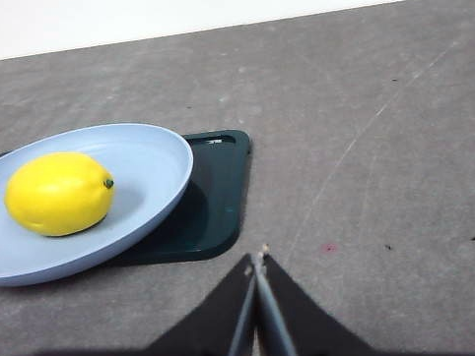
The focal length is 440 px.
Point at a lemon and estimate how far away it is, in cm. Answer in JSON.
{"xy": [58, 195], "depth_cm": 29.9}
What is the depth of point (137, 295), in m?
0.282
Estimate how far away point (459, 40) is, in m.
0.530
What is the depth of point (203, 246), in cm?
29.8
